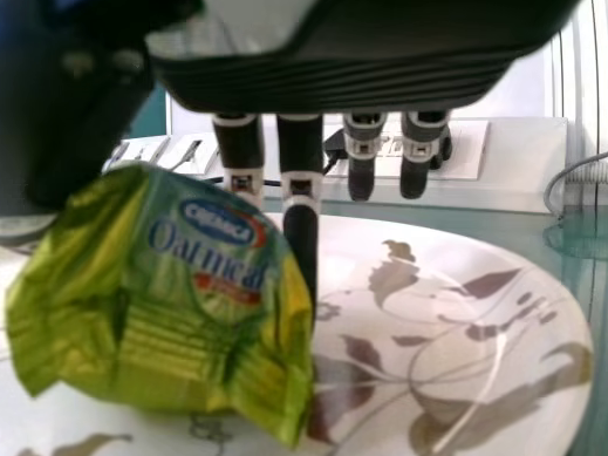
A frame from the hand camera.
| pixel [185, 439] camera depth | 3.1 inches. |
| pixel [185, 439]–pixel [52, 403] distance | 1.4 inches. |
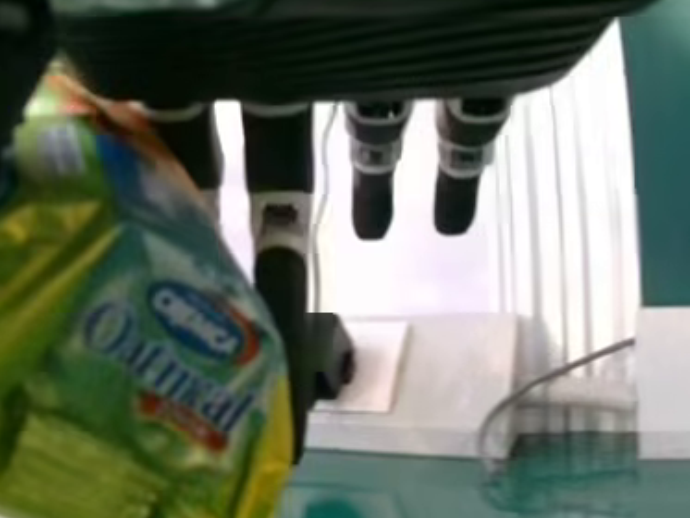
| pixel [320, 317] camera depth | 20.3 inches. |
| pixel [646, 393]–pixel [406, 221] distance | 9.8 inches. |
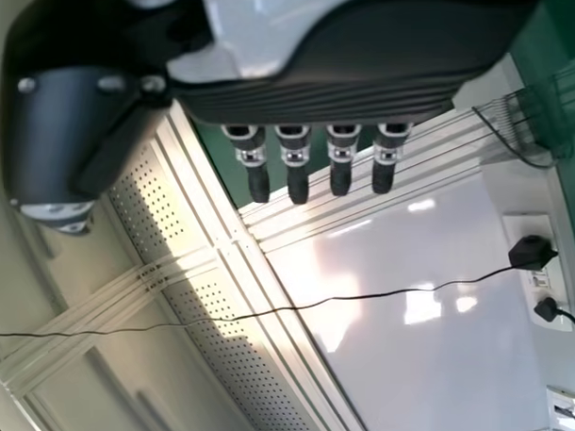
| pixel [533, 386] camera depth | 23.1 inches. |
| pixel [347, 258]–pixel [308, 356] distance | 11.2 inches. |
